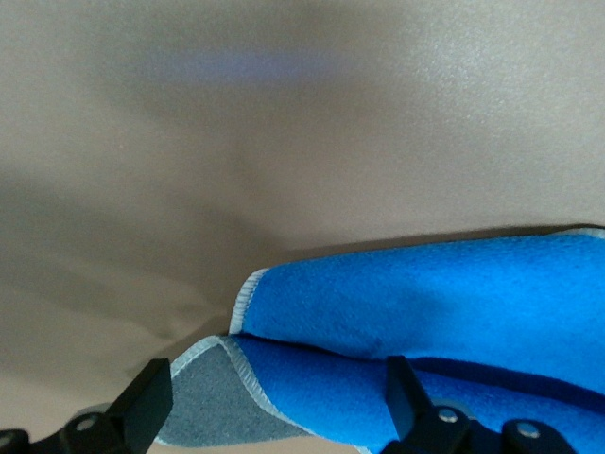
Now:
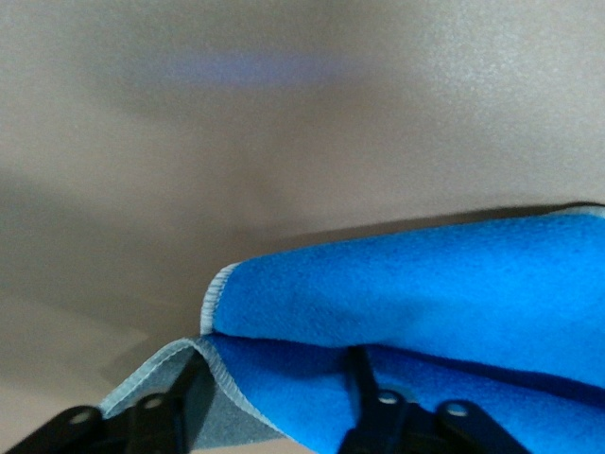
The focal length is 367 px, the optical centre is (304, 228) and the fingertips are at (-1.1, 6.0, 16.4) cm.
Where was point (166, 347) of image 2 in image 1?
[195, 345]
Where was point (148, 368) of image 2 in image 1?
[178, 365]
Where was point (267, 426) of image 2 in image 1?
[285, 424]
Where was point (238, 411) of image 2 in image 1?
[259, 411]
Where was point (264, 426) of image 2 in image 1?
[283, 424]
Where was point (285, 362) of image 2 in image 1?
[305, 363]
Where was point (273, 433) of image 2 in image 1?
[291, 431]
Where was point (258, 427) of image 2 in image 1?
[277, 426]
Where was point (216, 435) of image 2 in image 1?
[238, 433]
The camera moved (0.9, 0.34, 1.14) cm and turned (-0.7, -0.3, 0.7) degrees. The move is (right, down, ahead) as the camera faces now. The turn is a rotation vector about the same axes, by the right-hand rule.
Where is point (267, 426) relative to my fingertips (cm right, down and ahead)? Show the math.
In image 1: (285, 424)
Lens distortion: small
Without the rotation = (285, 424) rotated by (0.7, 0.3, -0.7) degrees = (289, 418)
Shift in x = 289 − 267 = 22 px
Pixels from centre = 289 − 304 = -15 px
Depth = (focal length × move right − pixels from centre × move ahead) ÷ shift = (367 × 0.9 − (-15) × 1.14) ÷ 22 = (330.3 − (-17.1)) ÷ 22 = 347.4 ÷ 22 = 15.8 cm
Right of the camera = (x − centre x) × depth ÷ focal length = (267 − 304) × 15.8 ÷ 367 = -1.6 cm
Down from the camera = (y − centre y) × depth ÷ focal length = (426 − 228) × 15.8 ÷ 367 = 8.5 cm
Offset = (right, down, depth) − fingertips = (-1.6, 8.5, 15.8) − (-1.1, 6.0, 16.4) = (-0.5, 2.5, -0.6) cm
Between the fingers? no
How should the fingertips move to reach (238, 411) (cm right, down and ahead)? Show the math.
In image 1: (259, 411)
Lens distortion: small
Without the rotation = (259, 411) rotated by (0.7, 0.3, -0.7) degrees = (263, 406)
Shift in x = 263 − 238 = 25 px
Pixels from centre = 263 − 304 = -41 px
Depth = (focal length × move right − pixels from centre × move ahead) ÷ shift = (367 × 0.9 − (-41) × 1.14) ÷ 25 = (330.3 − (-46.74)) ÷ 25 = 377.04 ÷ 25 = 15.1 cm
Right of the camera = (x − centre x) × depth ÷ focal length = (238 − 304) × 15.1 ÷ 367 = -2.7 cm
Down from the camera = (y − centre y) × depth ÷ focal length = (411 − 228) × 15.1 ÷ 367 = 7.5 cm
Offset = (right, down, depth) − fingertips = (-2.7, 7.5, 15.1) − (-1.1, 6.0, 16.4) = (-1.6, 1.5, -1.3) cm
Between the fingers? maybe
